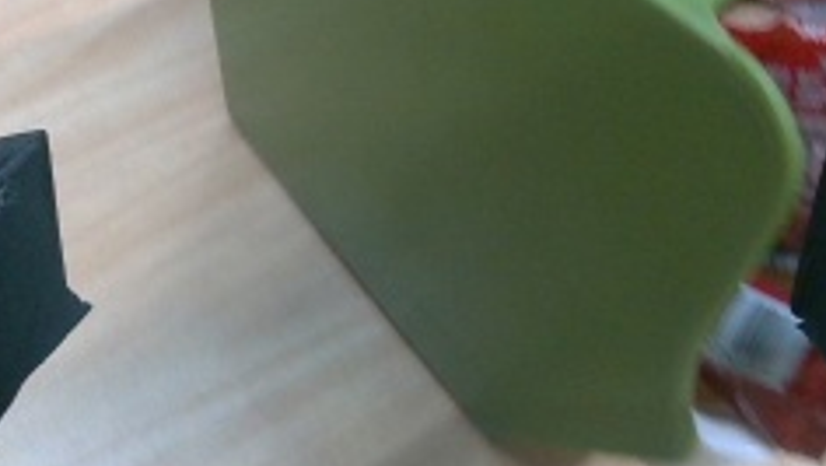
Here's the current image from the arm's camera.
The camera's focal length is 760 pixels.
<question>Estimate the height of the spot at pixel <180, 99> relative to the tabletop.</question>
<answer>Its height is 0 cm.</answer>
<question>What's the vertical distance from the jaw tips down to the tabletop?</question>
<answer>I'd estimate 9 cm.</answer>
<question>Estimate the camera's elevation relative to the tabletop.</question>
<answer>It's 18 cm up.</answer>
